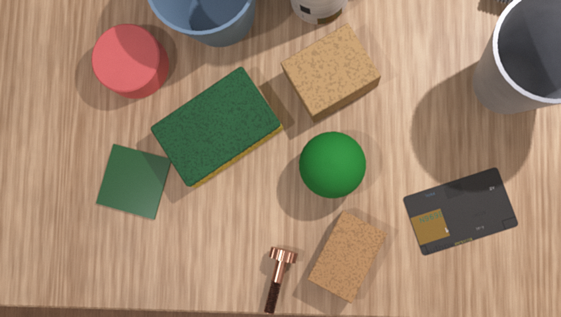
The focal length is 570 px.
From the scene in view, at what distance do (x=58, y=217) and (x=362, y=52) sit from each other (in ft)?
1.032

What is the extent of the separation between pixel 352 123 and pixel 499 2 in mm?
170

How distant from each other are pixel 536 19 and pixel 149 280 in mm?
391

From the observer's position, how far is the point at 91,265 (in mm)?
525

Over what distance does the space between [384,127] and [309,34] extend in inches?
4.34

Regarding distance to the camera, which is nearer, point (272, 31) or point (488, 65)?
point (488, 65)

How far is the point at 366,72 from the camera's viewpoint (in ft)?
1.572

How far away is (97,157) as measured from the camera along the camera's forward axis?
53.4 centimetres

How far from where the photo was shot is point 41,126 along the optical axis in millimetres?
543

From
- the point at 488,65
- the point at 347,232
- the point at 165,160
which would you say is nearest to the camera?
the point at 488,65

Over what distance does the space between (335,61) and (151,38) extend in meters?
0.164

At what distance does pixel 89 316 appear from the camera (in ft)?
4.257

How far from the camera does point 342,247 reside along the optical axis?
479 mm

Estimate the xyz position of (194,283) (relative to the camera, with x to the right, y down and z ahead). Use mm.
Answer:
(-77, 113, 514)

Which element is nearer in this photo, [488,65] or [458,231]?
[488,65]

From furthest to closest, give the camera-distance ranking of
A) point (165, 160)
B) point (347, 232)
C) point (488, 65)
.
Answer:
point (165, 160) > point (347, 232) > point (488, 65)

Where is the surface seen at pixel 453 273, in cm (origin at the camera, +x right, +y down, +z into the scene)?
(14.9, 9.9, 49.4)

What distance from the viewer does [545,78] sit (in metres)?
0.486

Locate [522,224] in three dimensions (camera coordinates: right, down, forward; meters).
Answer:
(0.208, 0.057, 0.492)

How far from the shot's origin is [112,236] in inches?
20.69

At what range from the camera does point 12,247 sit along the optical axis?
534mm

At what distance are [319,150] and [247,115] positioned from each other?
0.246ft

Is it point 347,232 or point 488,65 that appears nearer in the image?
point 488,65
